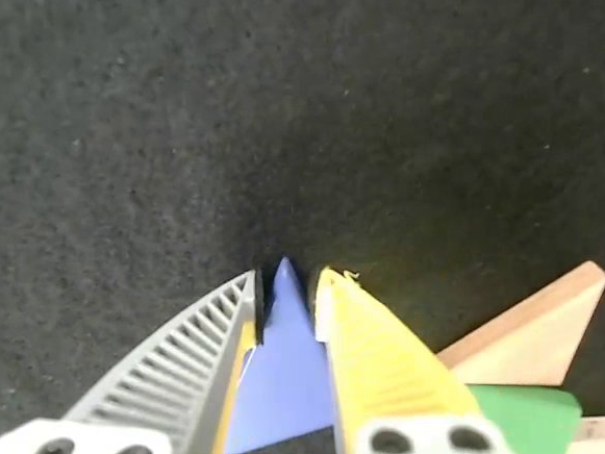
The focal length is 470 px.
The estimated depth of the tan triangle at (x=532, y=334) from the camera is 4.6 inches.
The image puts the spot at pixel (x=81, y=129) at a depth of 3.8 inches.
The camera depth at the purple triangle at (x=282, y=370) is 4.8 inches.
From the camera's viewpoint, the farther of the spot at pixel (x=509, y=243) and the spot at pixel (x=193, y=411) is the spot at pixel (x=509, y=243).
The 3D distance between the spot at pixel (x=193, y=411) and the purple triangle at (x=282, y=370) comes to 1.7 inches.
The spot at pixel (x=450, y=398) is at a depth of 3.4 inches.
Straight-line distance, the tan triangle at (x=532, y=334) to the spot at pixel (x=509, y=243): 0.9 inches.
